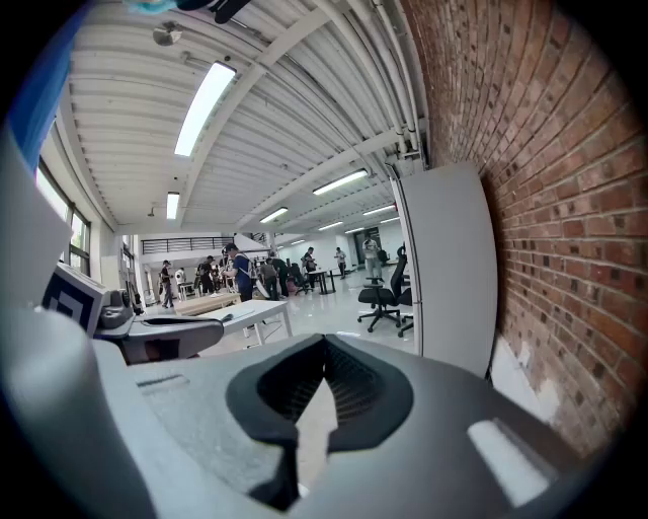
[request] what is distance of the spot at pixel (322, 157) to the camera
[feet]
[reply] It's about 8 feet away.
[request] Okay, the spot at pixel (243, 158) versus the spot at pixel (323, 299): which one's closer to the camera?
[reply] That would be the spot at pixel (243, 158).
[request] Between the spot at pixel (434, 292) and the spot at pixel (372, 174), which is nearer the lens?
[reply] The nearer one is the spot at pixel (434, 292).
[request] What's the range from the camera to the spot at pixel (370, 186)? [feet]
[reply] I'd estimate 13 feet.
